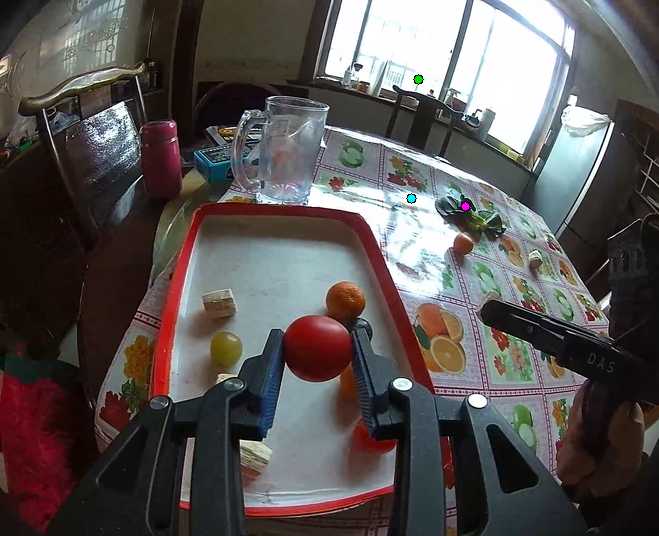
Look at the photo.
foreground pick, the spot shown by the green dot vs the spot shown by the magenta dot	The spot shown by the magenta dot
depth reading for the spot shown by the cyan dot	44.6 centimetres
